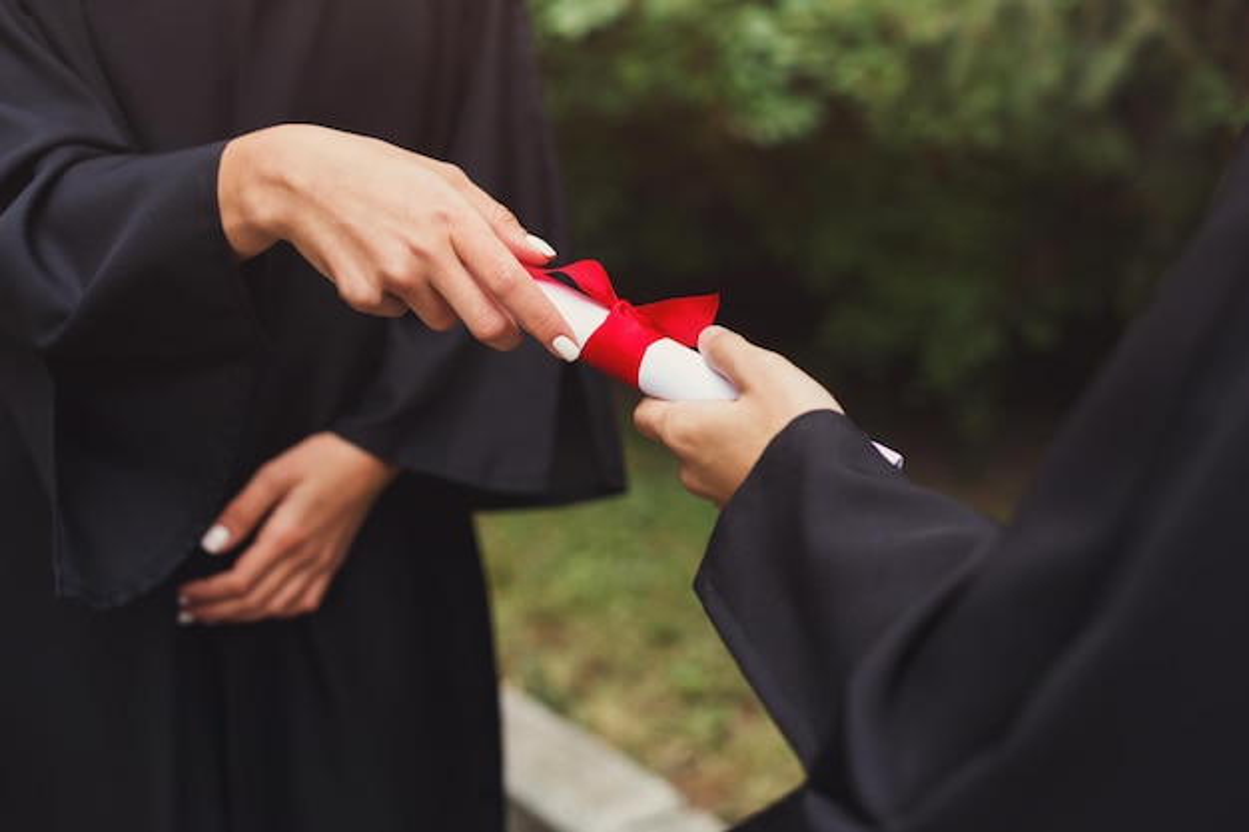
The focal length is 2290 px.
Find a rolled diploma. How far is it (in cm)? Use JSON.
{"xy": [659, 360], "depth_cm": 113.3}
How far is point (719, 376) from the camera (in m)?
1.125
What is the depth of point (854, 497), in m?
1.048
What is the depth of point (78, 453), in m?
1.405
